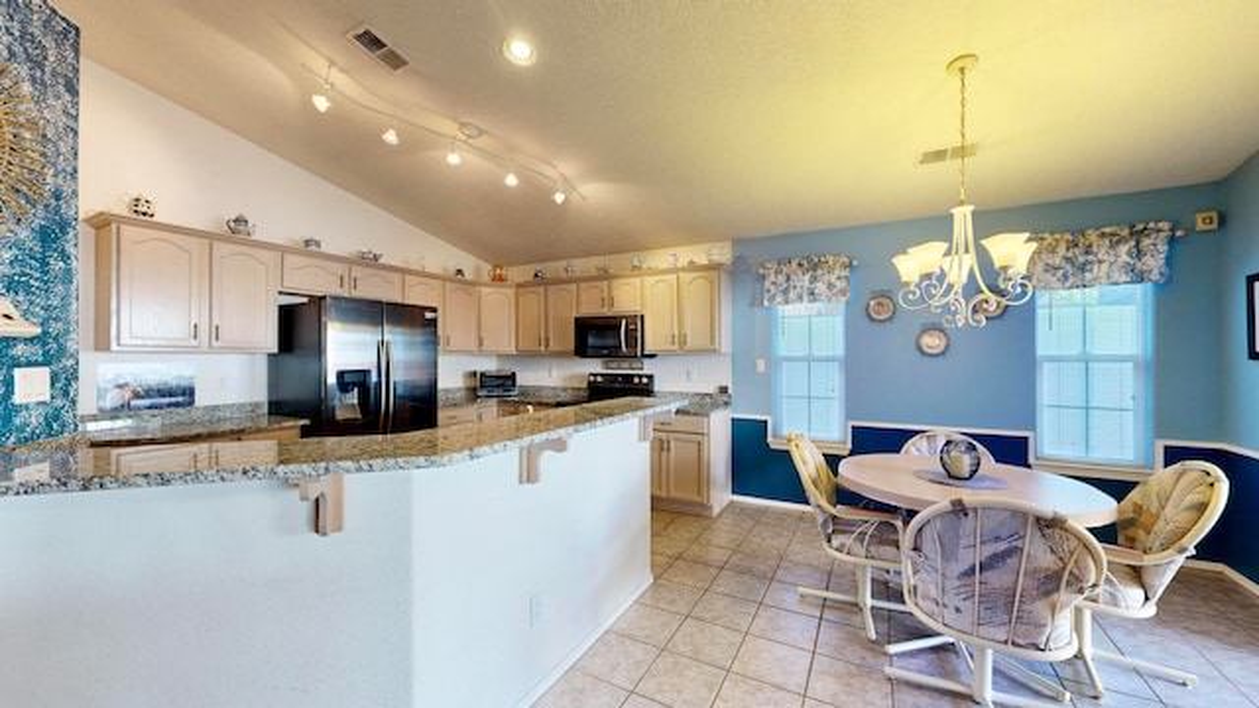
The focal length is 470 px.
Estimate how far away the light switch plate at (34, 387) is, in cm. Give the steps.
Edge pixels: (13, 385), (51, 385)
Physical size ≈ 14.8 cm
Apparent size = 51 - 13 = 38 px
Depth = focal length × physical size / apparent size = 470 × 14.8 / 38 = 183.1 cm
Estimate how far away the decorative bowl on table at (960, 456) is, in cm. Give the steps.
Edge pixels: (960, 436), (960, 480)
Physical size ≈ 20.6 cm
Apparent size = 480 - 436 = 44 px
Depth = focal length × physical size / apparent size = 470 × 20.6 / 44 = 220.0 cm
